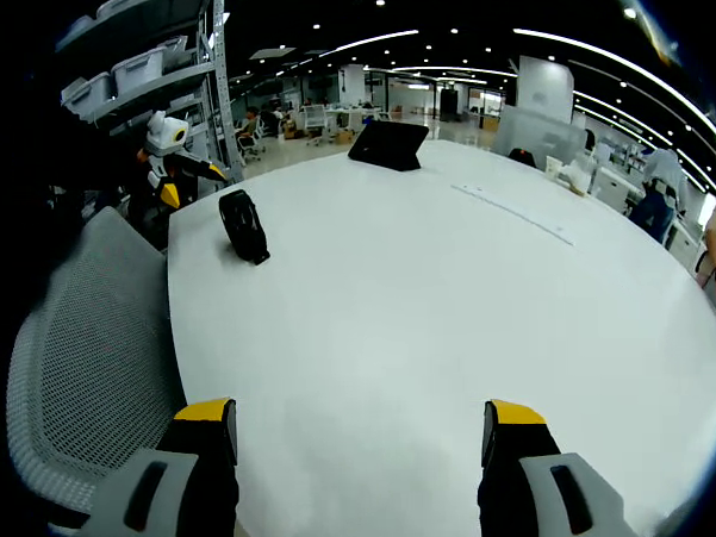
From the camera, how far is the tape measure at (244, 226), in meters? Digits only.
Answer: 0.313
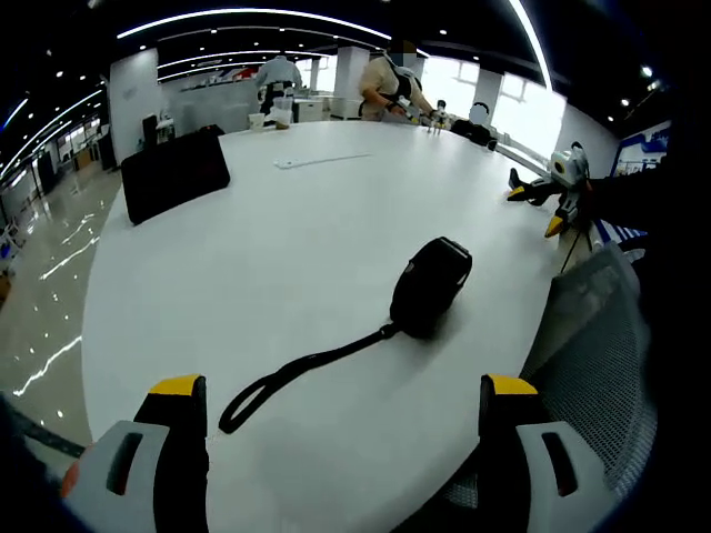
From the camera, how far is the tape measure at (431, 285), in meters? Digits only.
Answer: 0.183
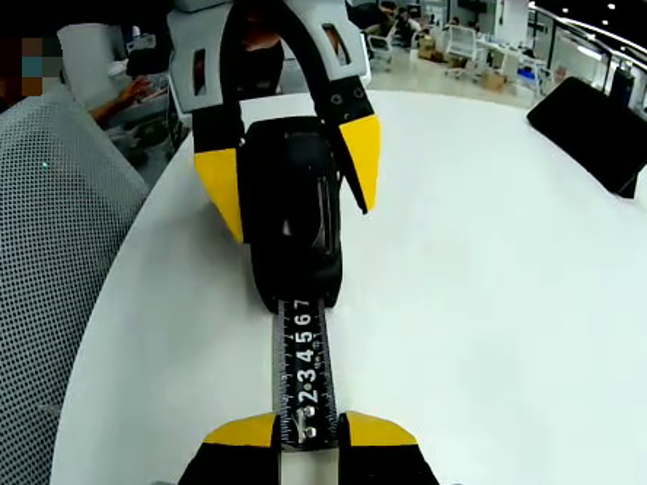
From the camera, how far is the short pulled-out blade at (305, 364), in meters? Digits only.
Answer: 0.130
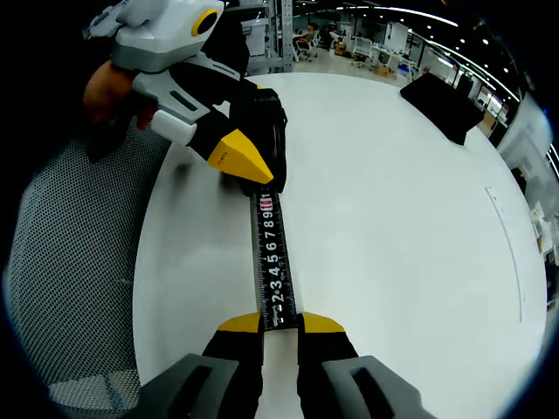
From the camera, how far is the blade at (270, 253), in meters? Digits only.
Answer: 0.123
